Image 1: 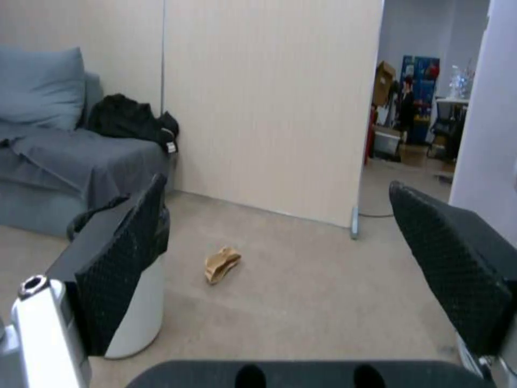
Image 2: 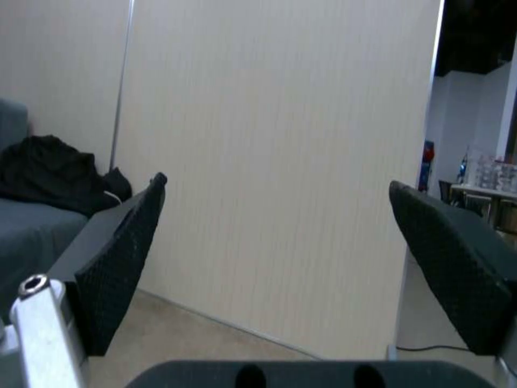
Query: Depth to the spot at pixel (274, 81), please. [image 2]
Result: 3.6 feet
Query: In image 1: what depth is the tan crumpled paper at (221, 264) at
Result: 3.4 feet
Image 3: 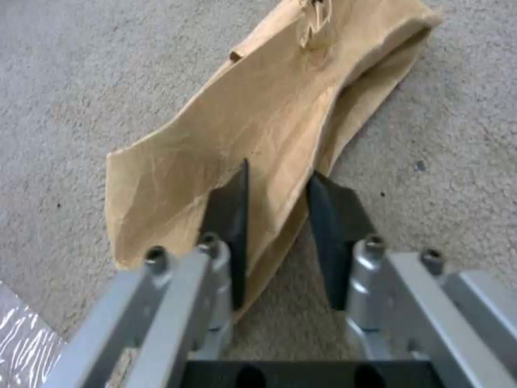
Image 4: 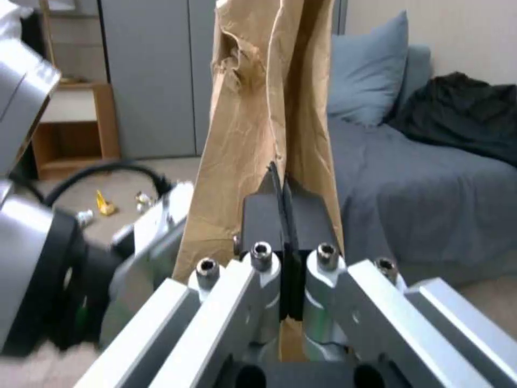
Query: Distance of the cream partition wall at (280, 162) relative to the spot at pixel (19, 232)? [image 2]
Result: 2.8 feet
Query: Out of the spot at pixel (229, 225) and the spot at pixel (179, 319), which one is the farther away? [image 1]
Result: the spot at pixel (229, 225)
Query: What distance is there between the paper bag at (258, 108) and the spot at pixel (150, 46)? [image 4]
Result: 6.3 feet
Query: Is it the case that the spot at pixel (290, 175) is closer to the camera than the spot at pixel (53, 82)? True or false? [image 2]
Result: true
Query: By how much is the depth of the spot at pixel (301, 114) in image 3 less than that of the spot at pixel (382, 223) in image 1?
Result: 5.3 feet
